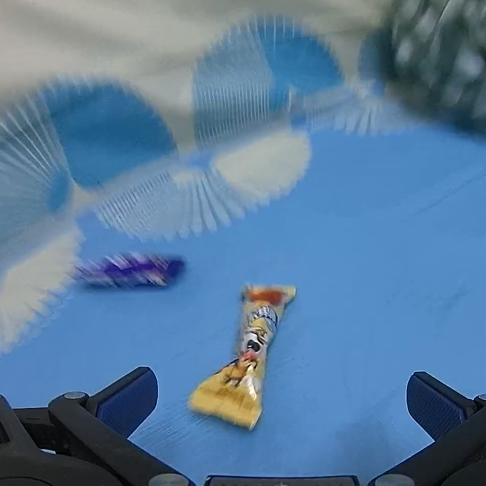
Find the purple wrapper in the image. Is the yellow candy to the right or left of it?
right
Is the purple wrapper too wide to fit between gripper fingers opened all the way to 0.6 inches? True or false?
True
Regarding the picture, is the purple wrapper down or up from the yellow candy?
up
